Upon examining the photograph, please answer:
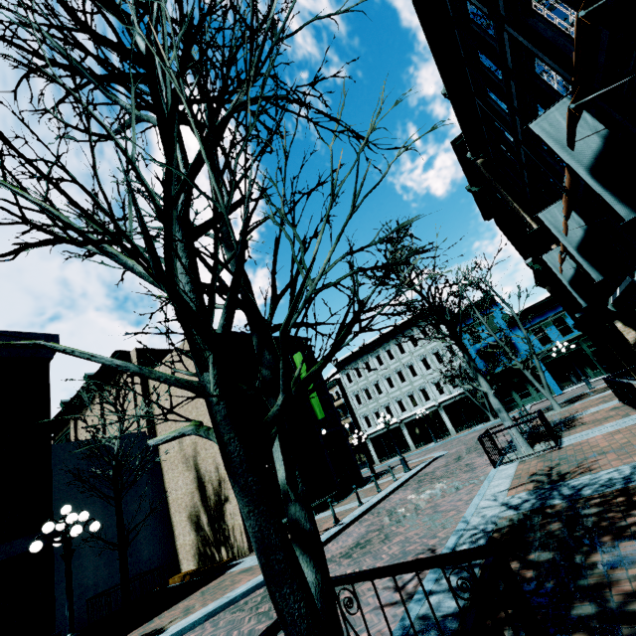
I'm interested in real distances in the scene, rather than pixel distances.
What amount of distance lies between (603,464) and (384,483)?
45.2 ft

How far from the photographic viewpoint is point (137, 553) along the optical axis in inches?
645

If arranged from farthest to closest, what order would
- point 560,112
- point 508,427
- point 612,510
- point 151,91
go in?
1. point 508,427
2. point 560,112
3. point 612,510
4. point 151,91

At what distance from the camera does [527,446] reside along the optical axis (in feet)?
35.2

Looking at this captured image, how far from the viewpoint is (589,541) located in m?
4.27

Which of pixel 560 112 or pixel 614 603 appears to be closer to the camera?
pixel 614 603

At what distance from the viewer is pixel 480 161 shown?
17.3 m

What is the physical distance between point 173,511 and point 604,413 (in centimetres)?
2128

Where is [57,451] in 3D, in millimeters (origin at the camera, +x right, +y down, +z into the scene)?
(-13266, 6797, 16172)

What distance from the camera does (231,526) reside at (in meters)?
15.2

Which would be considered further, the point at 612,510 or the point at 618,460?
the point at 618,460

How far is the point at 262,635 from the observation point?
9.11 feet

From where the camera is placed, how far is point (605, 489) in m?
5.54

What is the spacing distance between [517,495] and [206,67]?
31.8 feet

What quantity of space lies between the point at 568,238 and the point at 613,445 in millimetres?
6266

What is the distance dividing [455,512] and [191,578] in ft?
46.4

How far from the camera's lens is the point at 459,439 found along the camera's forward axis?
27.3 metres

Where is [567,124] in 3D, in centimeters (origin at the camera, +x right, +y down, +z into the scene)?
(443, -342, 563)

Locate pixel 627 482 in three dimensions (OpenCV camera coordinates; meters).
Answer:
(5.30, 2.82, 5.45)

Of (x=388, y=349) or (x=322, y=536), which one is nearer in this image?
(x=322, y=536)

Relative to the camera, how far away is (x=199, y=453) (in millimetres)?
17359

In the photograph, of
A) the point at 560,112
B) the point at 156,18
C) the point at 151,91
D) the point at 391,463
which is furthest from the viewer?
the point at 391,463

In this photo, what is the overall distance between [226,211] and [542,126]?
26.4 ft
